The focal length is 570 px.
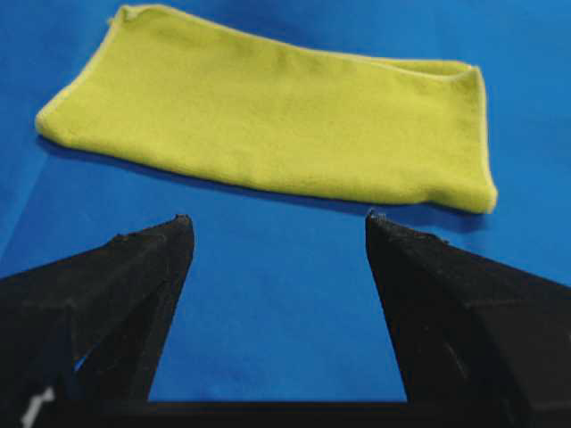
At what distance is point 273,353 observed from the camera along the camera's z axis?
12.02 inches

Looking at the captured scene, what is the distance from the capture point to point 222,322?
31.3 centimetres

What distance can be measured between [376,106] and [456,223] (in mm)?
93

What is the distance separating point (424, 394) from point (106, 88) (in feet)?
1.165

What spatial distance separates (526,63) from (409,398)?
1.204 feet

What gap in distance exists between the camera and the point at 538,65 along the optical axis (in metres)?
0.421

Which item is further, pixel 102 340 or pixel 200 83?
pixel 200 83

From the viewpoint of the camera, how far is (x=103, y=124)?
39.3 centimetres

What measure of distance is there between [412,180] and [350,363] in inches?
4.61

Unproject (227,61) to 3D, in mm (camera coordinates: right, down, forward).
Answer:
(-36, -111, 421)

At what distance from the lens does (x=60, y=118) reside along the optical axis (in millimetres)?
392

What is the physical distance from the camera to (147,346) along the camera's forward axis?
5.18 inches

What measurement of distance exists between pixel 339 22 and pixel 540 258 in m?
0.242

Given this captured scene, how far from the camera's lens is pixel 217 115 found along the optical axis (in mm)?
392

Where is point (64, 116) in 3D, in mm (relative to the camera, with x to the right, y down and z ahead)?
(-146, -65, 394)

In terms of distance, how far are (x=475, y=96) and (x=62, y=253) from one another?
290mm

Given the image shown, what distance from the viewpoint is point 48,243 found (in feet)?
1.119

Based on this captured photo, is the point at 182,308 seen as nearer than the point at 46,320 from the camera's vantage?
No

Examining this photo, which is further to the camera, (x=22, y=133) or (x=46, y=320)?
(x=22, y=133)

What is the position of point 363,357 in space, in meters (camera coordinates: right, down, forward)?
(0.047, 0.079, 0.305)

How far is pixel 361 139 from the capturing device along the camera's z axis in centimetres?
36.5
